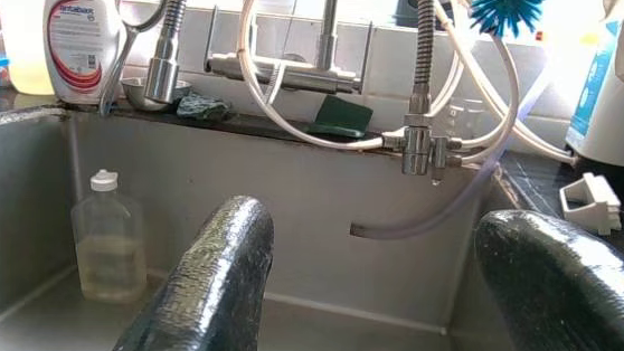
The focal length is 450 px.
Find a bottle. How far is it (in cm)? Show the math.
Location: (107, 217)
Endpoints: (74, 241), (142, 232)
Apparent size = √((142 − 74)² + (241 − 232)²) = 69 px
True size ≈ 8.2 cm
Distance from the camera = focal length × true size ÷ apparent size = 450 × 8.2 ÷ 69 = 53.5 cm
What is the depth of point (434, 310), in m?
0.56
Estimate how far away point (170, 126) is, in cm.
55.7
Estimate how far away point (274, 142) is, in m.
0.54
